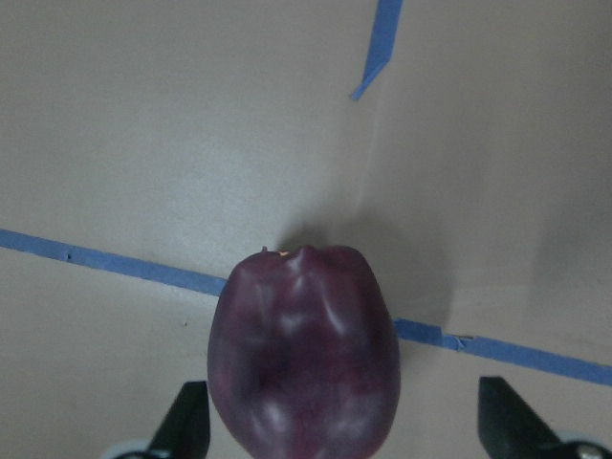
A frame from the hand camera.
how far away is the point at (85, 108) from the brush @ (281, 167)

Brush not visible.

Give the depth of the point at (350, 149) relative to the camera.

Roughly 0.196 m.

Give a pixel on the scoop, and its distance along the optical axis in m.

No scoop in this image.

Guess how far the apple is from the lens.

Roughly 0.156 m.

Could you estimate how far the point at (109, 386) is from the camera?

Roughly 0.244 m.

